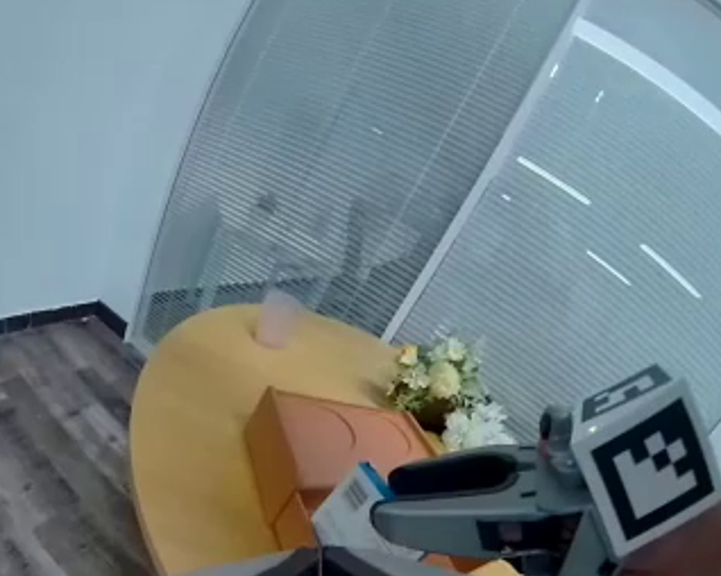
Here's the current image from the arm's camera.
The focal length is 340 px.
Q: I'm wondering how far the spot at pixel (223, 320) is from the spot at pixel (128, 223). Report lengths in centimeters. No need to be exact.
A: About 128 centimeters
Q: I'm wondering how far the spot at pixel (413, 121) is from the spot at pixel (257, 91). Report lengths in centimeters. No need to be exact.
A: About 64 centimeters
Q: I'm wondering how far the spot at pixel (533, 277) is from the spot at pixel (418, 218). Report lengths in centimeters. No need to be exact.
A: About 41 centimeters
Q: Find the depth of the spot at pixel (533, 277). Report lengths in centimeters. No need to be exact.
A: About 105 centimeters
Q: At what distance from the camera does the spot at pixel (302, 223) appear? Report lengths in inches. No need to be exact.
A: About 50 inches
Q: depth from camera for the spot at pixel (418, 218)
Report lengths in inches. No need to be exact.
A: About 45 inches
